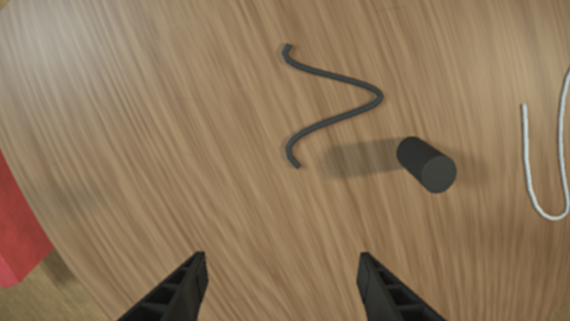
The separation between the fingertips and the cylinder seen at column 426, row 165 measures 15 centimeters.
